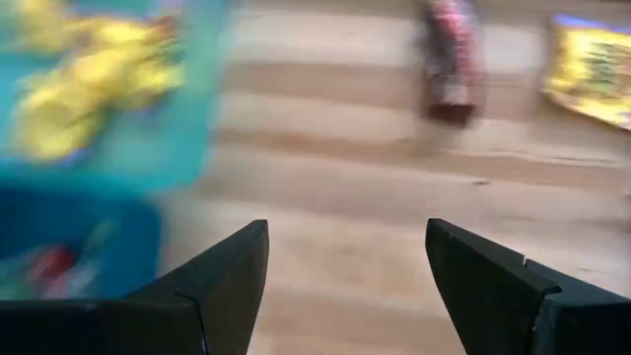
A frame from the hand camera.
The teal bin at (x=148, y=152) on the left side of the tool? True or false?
true
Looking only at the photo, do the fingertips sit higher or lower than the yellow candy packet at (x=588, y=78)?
The fingertips are lower in the photo.
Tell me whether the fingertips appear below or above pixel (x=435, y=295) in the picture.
In the picture, the fingertips are above pixel (x=435, y=295).
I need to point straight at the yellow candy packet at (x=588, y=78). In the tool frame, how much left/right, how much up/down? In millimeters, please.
Aligning the claw with the yellow candy packet at (x=588, y=78) in the gripper frame takes 172 mm right and 43 mm up.
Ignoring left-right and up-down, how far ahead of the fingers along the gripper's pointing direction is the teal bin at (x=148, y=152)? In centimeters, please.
Close to 15.7 cm.
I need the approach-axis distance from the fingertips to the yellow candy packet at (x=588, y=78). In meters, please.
The yellow candy packet at (x=588, y=78) is 0.132 m ahead.
